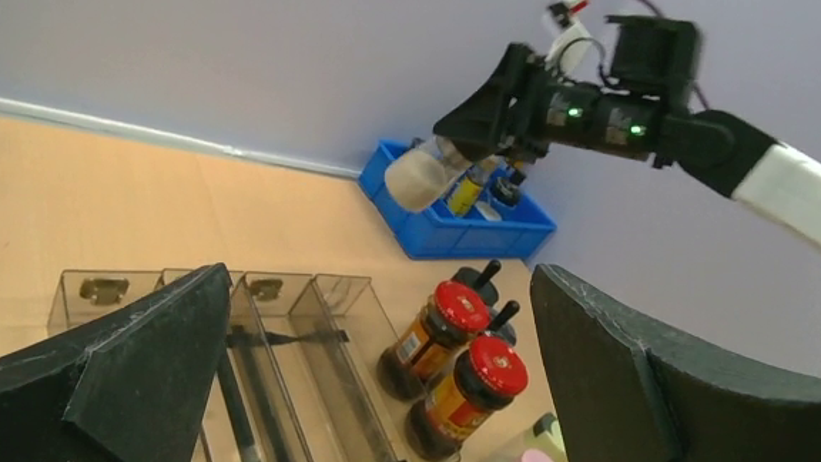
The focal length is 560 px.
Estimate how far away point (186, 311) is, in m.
0.118
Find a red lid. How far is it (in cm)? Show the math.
Pixel: (498, 362)
Edge pixels: (474, 341), (523, 390)
Span in pixels = sqrt((523 - 474)^2 + (390 - 341)^2) = 69 px
True span ≈ 6.4 cm
Distance = focal length * true span / span in pixels = 560 * 6.4 / 69 = 51.9 cm
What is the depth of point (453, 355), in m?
0.577
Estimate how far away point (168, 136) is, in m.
0.759
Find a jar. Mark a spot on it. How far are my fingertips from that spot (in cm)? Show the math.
Where the fingertips would meet: at (379, 274), depth ≈ 14.9 cm
Jar: at (452, 315), depth ≈ 55.5 cm
Ahead = object depth - fingertip depth = 55.5 - 14.9 = 40.6 cm
Right of the fingertips ≈ 5.7 cm
Down from the fingertips ≈ 8.6 cm
Total distance = sqrt(ahead^2 + right^2 + down^2) = sqrt(40.6^2 + 5.7^2 + 8.6^2) = 41.9 cm
